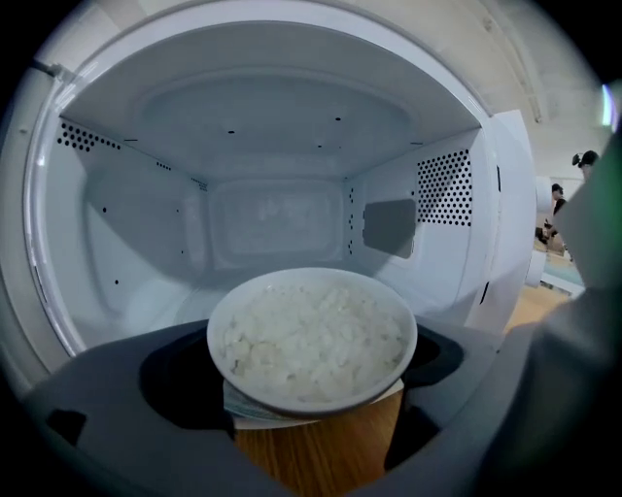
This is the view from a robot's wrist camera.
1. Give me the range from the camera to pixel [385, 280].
roughly 20.7cm
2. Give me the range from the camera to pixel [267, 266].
roughly 29.5cm
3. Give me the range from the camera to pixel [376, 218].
roughly 22.0cm
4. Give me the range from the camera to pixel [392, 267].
roughly 19.2cm
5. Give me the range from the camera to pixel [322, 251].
roughly 32.6cm
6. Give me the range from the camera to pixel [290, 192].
roughly 27.7cm
